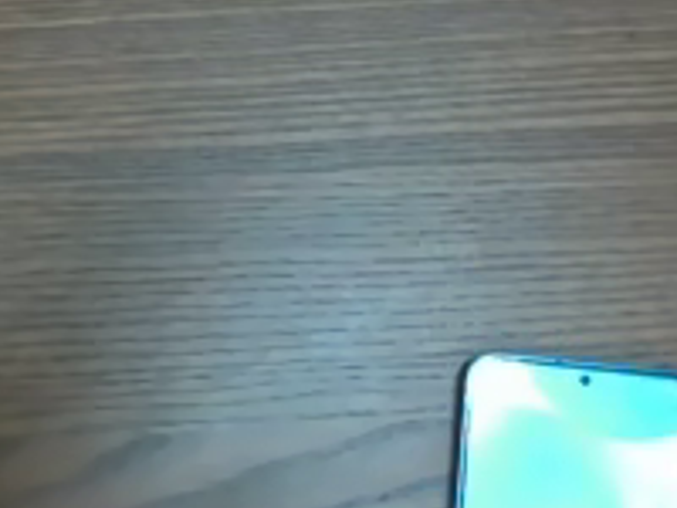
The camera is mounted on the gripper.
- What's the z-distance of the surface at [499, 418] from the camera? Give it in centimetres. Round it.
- About 35 cm.
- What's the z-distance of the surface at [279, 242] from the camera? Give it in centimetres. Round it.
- About 36 cm.
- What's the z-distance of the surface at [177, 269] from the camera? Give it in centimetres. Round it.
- About 35 cm.
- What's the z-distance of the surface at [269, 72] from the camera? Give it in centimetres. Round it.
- About 37 cm.
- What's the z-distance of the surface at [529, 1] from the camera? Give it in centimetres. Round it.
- About 39 cm.
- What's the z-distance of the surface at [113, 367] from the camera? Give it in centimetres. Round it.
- About 34 cm.
